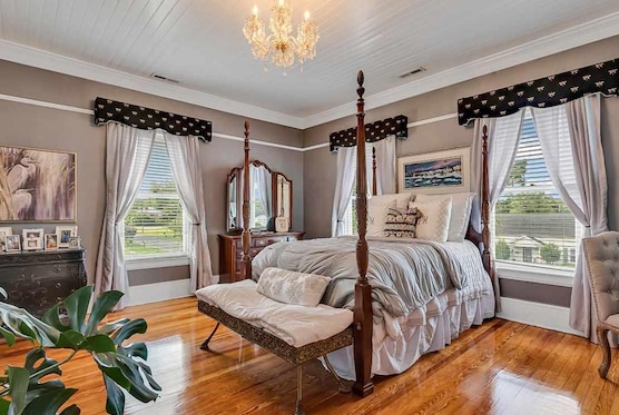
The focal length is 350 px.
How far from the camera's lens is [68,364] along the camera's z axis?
107 inches

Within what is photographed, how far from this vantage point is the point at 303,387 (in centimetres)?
231

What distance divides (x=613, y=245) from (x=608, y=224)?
0.67m

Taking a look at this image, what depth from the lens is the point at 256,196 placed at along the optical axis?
543cm

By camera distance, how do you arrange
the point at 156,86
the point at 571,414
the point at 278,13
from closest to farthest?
the point at 571,414 → the point at 278,13 → the point at 156,86

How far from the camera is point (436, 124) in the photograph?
425 cm

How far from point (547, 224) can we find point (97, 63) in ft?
16.8

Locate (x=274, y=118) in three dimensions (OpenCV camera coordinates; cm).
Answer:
(-57, -146, 576)

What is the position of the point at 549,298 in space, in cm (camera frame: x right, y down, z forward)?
(237, 90, 332)

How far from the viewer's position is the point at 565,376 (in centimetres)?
234

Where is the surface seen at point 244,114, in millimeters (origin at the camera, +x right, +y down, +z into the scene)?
(-993, -1434, 5394)

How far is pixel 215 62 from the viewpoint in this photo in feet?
12.9

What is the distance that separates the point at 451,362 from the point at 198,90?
14.4 feet

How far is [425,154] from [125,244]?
3920mm

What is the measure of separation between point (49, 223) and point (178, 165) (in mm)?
1571

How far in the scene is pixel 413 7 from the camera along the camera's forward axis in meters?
2.84

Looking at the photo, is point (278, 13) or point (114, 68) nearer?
point (278, 13)

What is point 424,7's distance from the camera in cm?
284

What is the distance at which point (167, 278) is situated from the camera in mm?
4661

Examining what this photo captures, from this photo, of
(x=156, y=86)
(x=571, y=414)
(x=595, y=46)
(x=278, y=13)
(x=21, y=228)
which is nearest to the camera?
(x=571, y=414)

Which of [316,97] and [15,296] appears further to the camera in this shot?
[316,97]

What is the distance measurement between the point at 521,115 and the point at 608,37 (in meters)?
0.88

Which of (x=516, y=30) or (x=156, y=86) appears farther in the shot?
(x=156, y=86)
